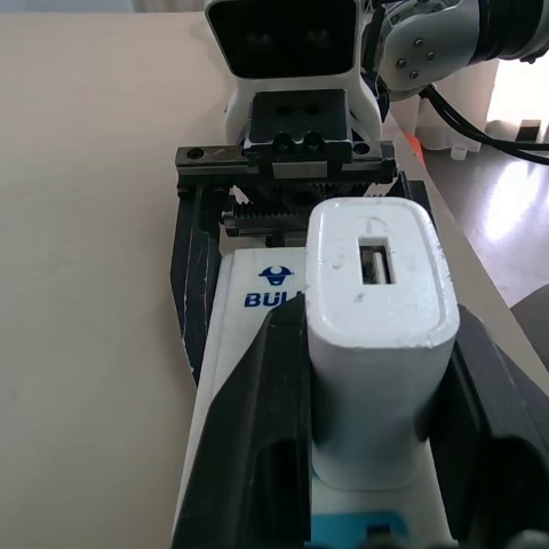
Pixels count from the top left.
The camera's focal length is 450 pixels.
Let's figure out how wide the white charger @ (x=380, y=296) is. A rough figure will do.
about 2 cm
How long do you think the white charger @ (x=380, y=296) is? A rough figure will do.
about 6 cm
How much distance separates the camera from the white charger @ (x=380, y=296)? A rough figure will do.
about 7 cm
